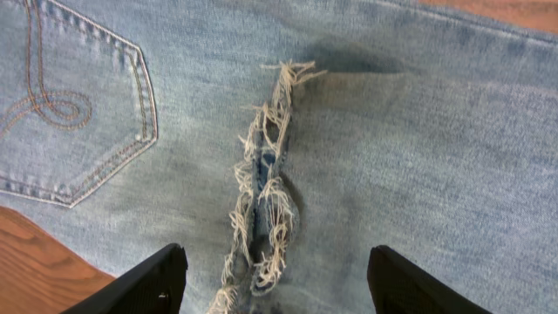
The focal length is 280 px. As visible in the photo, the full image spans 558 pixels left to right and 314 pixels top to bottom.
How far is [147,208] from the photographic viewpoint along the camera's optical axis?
209mm

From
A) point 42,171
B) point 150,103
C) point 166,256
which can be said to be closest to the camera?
point 166,256

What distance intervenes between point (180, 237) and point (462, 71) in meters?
0.21

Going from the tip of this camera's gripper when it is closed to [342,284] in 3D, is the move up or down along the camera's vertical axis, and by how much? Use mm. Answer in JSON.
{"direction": "down", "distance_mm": 48}

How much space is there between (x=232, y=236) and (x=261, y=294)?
0.04m

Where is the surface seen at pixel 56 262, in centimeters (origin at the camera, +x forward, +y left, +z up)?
(24.2, 19.0, -9.3)

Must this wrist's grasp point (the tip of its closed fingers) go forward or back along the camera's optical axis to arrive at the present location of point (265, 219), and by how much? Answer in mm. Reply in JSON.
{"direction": "forward", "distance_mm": 92}

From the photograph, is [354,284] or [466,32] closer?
[466,32]

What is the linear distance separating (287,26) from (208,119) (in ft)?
0.25

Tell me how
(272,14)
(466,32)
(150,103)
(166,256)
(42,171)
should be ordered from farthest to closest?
(42,171)
(150,103)
(272,14)
(466,32)
(166,256)

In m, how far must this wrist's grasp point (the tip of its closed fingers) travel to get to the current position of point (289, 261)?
0.10

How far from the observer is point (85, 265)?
0.23 m

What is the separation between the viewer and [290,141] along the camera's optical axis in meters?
0.18

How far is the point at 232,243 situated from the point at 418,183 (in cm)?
12.6

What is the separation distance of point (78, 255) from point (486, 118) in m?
0.31

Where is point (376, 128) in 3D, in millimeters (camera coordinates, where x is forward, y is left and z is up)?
(162, -57, 16)

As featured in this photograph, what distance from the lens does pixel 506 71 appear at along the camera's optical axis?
143 millimetres

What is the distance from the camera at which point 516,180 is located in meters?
0.15

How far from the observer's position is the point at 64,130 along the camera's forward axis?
0.714 feet

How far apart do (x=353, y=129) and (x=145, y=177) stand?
150 millimetres

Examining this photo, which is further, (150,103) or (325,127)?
(150,103)

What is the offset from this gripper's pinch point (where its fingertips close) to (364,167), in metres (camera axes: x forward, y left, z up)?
(0.072, -0.052, 0.028)

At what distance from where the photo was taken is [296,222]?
18.2 cm

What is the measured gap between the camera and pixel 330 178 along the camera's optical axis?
0.17m

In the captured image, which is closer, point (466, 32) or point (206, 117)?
point (466, 32)

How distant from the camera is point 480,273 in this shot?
160 millimetres

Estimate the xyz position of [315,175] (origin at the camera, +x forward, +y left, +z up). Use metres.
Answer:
(0.175, -0.024, -0.012)
